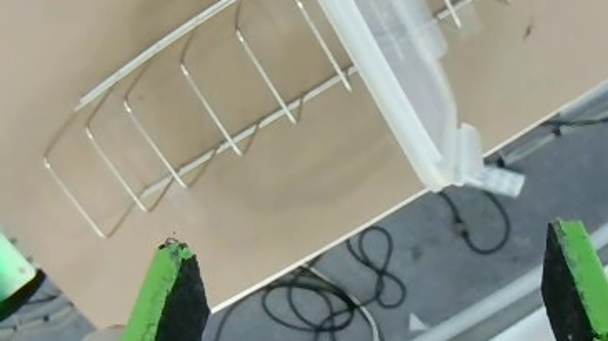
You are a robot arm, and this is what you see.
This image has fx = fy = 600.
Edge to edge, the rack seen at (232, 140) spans 3.8 in.
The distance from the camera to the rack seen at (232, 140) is 17.2 in.
